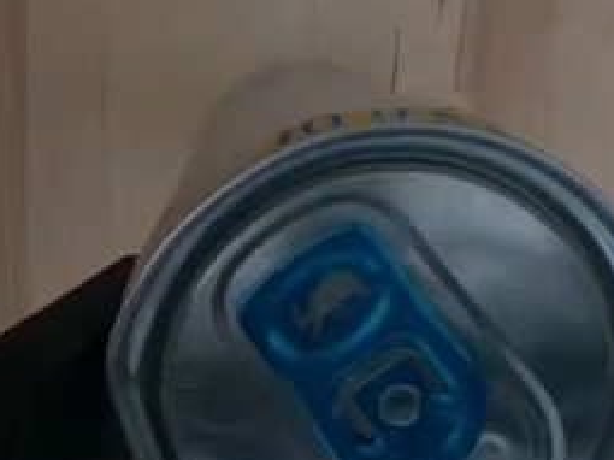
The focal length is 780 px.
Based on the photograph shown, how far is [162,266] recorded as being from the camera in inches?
3.04

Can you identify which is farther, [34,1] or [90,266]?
[90,266]

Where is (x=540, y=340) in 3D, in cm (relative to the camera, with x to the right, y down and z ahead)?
(2.3, 1.1, 7.9)

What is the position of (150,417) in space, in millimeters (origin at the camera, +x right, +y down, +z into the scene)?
(-16, 19, 79)

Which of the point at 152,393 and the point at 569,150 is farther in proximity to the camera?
the point at 569,150

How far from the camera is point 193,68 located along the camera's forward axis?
19.0cm

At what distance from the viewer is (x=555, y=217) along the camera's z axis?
0.252 ft

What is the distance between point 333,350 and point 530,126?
14.6cm

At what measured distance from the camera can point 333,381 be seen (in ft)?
0.257

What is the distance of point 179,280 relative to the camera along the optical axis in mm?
77

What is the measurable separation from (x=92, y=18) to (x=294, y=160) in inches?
4.97

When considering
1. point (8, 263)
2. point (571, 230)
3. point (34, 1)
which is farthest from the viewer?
point (8, 263)

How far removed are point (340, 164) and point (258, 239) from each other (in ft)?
0.035

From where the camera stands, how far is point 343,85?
19.5cm

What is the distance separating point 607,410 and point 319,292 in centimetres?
3.1

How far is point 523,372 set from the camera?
79 millimetres

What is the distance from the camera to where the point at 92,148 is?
0.193m

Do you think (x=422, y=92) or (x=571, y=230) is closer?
(x=571, y=230)

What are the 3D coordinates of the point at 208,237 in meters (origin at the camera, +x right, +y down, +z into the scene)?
(-0.010, 0.001, 0.077)

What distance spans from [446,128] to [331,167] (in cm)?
1.2

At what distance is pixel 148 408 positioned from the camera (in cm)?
7.9

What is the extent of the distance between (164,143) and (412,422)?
0.432 ft

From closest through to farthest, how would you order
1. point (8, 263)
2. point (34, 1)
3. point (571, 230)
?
point (571, 230), point (34, 1), point (8, 263)
